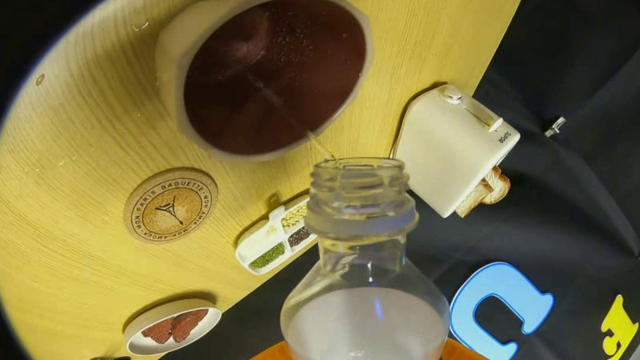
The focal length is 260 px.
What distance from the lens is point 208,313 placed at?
340 millimetres

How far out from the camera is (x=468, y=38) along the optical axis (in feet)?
0.996

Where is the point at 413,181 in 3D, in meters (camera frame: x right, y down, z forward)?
(0.166, -0.001, 0.454)

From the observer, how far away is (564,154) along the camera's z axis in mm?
633

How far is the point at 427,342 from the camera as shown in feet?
0.211

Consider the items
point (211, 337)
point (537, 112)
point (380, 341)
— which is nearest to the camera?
point (380, 341)

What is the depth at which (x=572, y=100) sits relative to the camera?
1.638ft

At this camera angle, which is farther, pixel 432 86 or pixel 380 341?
pixel 432 86

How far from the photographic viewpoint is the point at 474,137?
0.984ft

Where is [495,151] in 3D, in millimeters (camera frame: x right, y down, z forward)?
(219, -52, 284)

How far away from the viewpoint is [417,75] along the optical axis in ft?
1.055

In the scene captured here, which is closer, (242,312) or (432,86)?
(432,86)

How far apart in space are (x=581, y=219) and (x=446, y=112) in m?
0.779

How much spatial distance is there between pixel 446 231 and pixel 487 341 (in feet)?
1.179

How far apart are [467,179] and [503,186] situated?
0.112m

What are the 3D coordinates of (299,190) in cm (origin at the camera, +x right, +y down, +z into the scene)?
(-2.8, 1.5, 36.4)

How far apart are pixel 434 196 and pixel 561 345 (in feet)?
2.333

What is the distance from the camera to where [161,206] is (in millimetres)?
199

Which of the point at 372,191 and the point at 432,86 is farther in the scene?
the point at 432,86

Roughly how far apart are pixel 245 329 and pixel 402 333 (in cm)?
61.4

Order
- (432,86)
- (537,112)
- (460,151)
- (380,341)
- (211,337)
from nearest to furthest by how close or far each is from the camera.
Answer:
1. (380,341)
2. (460,151)
3. (432,86)
4. (211,337)
5. (537,112)

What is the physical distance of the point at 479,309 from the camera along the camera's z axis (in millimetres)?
483

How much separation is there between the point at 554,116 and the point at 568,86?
0.143 metres
